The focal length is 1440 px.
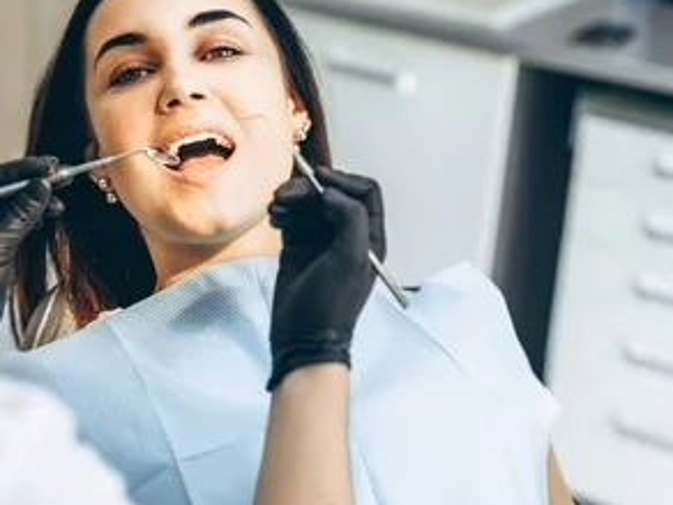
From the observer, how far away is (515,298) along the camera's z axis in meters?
2.52

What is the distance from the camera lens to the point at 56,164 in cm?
117

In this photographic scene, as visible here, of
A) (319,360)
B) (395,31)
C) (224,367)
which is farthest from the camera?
(395,31)

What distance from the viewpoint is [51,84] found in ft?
4.28

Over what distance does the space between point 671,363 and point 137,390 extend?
137 cm

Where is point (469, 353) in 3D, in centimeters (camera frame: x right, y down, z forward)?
(12, 9, 128)

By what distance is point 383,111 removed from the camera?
2417 millimetres

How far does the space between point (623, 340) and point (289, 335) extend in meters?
1.45

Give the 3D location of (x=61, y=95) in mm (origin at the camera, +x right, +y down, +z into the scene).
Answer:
(-247, -141, 1299)

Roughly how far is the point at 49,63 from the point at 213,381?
0.35 metres

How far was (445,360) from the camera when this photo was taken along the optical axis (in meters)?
1.26

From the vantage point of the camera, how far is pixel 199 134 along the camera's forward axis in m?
1.24

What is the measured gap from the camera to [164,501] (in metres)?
1.11

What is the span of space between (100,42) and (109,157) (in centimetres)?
11

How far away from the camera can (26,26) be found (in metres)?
3.21

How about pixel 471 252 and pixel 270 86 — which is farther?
pixel 471 252

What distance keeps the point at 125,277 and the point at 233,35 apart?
235 millimetres

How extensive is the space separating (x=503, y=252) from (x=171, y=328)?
1.34 metres

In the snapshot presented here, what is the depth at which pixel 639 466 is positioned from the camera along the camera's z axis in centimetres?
242

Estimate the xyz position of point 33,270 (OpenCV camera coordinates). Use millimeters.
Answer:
(-263, 16, 1267)

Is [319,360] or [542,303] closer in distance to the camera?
[319,360]

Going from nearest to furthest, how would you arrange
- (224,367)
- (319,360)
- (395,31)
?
1. (319,360)
2. (224,367)
3. (395,31)
